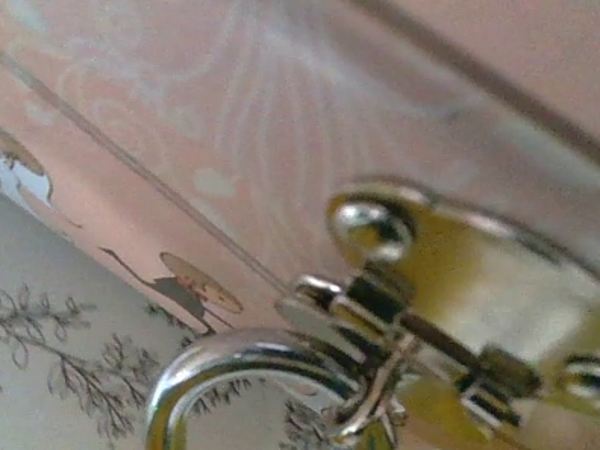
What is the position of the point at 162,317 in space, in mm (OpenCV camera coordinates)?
(-27, 18, 113)

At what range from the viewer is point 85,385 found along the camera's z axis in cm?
10.7

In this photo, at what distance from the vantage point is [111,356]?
0.359 ft

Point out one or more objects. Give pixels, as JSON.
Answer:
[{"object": "padlock", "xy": [249, 353]}]

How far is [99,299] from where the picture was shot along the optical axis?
0.370ft

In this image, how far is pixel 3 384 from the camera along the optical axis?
0.341ft

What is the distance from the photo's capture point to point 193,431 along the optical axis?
107mm

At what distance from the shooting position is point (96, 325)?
0.364 feet

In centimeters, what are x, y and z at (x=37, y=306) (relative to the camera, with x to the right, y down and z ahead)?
(-5.1, 1.6, 11.0)

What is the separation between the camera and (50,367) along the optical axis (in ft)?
0.35

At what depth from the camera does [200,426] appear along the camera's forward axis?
4.26 inches
